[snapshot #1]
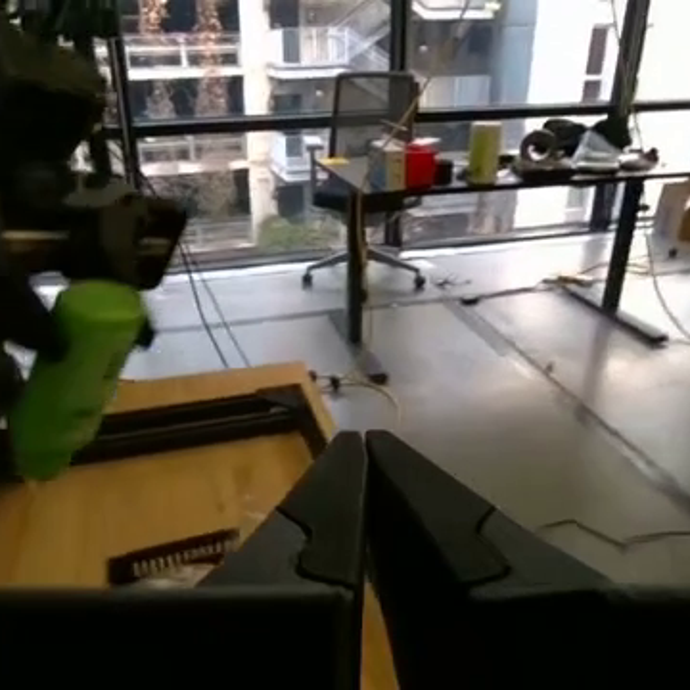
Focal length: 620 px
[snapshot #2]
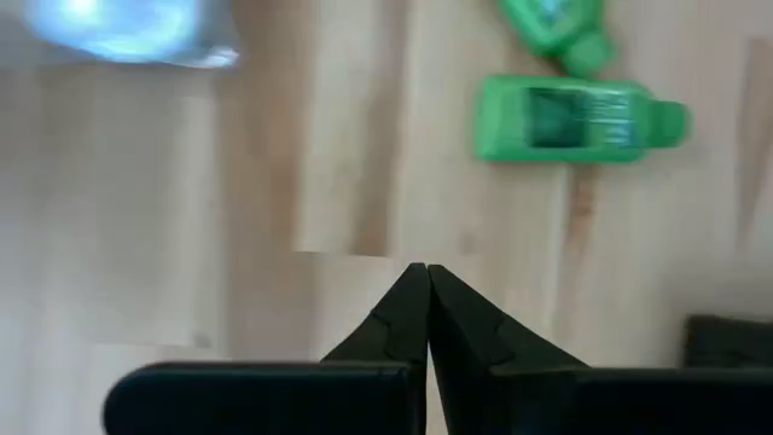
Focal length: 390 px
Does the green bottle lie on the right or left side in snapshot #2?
Right

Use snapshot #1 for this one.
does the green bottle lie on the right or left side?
Left

